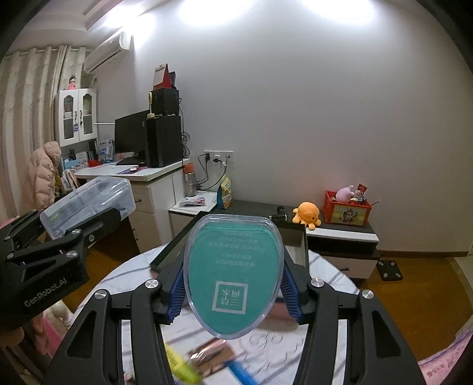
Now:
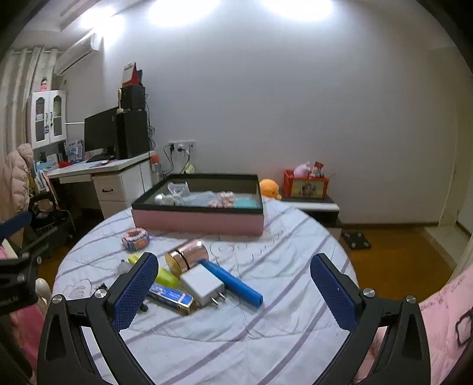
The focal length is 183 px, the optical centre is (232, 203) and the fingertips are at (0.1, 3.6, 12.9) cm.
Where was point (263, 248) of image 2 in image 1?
[300, 342]
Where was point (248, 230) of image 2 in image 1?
[286, 316]
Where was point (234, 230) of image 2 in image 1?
[271, 315]
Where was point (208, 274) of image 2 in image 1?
[233, 381]
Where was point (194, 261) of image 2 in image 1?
[218, 363]
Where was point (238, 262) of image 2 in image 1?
[269, 361]
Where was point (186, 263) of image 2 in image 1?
[209, 366]
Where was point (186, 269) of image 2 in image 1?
[208, 373]
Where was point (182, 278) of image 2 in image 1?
[203, 382]
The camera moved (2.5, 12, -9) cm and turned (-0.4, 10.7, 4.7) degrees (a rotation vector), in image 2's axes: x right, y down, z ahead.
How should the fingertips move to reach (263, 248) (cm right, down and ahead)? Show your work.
Same point in image 1: (300, 342)
Lens distortion: too large to triangulate
Estimated depth ~ 30.7 cm
Right of the camera ~ 5.3 cm
Down from the camera ~ 7.8 cm
From the fingertips = (right, down, depth) - fingertips = (5.3, 7.8, 30.7) - (0.1, 3.6, 12.9) = (5.2, 4.2, 17.8) cm
Between the fingers? no
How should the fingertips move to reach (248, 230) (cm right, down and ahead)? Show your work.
Same point in image 1: (286, 316)
Lens distortion: too large to triangulate
Estimated depth ~ 34.3 cm
Right of the camera = (x - centre x) * depth / focal length = (248 - 232) * 34.3 / 183 = 3.0 cm
Down from the camera = (y - centre y) * depth / focal length = (230 - 203) * 34.3 / 183 = 5.1 cm
From the fingertips = (right, down, depth) - fingertips = (3.0, 5.1, 34.3) - (0.1, 3.6, 12.9) = (2.9, 1.5, 21.4) cm
Between the fingers? no
